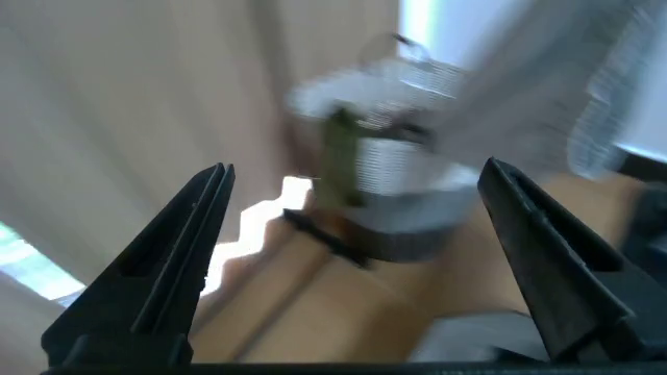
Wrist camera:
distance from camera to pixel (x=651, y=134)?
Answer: approximately 1013 mm
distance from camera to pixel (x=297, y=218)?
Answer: approximately 1131 mm
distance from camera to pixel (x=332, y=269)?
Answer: approximately 1005 mm
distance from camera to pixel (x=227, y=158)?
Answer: approximately 906 mm
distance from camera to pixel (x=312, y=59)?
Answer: approximately 996 mm
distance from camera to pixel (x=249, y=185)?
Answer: approximately 1017 mm
